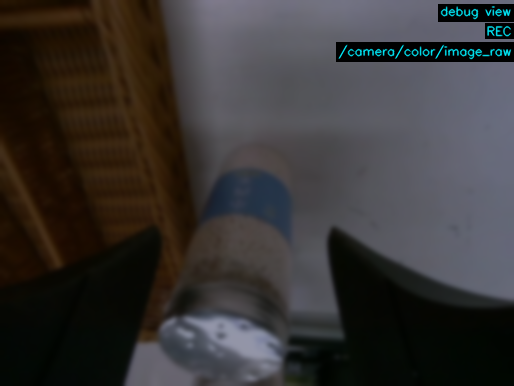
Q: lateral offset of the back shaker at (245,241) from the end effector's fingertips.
Right: 0.1 cm.

